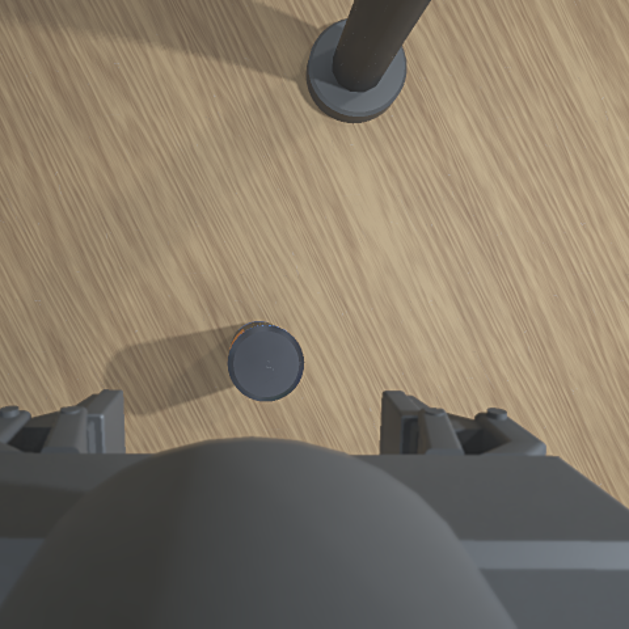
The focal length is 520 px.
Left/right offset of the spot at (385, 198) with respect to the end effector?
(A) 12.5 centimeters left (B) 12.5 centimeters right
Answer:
B
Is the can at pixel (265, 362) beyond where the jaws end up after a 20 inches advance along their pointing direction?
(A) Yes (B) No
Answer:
B
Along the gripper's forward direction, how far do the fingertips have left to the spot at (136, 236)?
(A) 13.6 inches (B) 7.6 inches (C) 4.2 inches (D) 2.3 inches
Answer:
A
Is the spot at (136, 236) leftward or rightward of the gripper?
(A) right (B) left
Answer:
B
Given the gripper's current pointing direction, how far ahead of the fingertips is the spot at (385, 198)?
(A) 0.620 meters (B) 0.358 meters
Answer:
B
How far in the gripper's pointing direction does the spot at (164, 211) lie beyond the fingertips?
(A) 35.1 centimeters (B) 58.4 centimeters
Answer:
A
